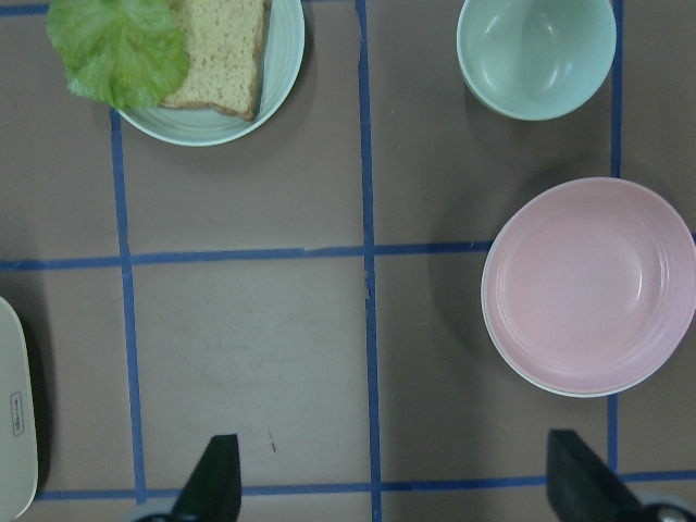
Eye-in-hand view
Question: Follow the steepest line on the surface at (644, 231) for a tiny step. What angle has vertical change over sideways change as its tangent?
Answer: 31 deg

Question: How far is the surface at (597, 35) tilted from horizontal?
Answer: 55 deg

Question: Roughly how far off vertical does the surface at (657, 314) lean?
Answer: 60 deg

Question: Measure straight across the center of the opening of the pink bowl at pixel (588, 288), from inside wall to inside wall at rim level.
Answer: 19.7 centimeters

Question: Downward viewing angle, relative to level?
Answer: 86 deg

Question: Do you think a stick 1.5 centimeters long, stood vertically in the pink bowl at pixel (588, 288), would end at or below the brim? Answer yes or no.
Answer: Yes

